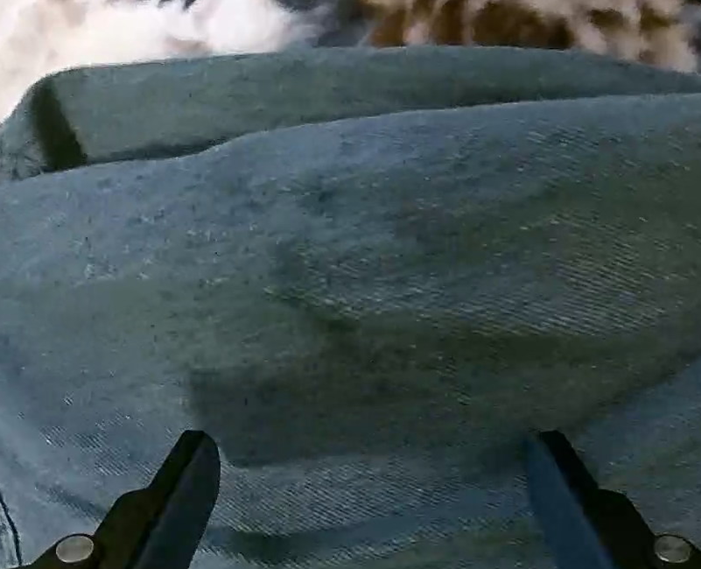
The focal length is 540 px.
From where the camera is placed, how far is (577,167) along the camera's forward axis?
98 mm

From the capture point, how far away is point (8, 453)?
14.4 centimetres

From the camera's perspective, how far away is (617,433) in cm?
10.8

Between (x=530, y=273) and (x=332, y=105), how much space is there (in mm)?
59

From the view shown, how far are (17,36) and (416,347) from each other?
7.82 inches

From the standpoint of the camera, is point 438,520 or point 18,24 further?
point 18,24

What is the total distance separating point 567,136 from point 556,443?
63 millimetres

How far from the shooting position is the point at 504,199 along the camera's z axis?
0.102 meters

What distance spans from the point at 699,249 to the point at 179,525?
0.119 meters

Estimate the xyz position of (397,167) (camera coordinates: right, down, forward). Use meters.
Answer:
(0.009, -0.023, 0.105)

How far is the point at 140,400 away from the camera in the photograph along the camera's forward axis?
126 mm

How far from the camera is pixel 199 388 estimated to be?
120 millimetres

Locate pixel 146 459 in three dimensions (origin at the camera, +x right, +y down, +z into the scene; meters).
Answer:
(-0.053, 0.045, 0.128)

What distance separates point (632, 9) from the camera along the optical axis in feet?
0.384

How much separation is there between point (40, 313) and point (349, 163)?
9.5 centimetres

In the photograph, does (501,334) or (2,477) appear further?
(2,477)

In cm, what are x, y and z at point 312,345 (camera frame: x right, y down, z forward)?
(-0.8, 1.3, 11.3)

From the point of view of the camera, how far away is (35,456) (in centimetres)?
14.0

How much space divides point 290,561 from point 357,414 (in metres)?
0.047

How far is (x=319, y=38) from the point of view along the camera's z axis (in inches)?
5.45

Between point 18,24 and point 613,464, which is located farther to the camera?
point 18,24
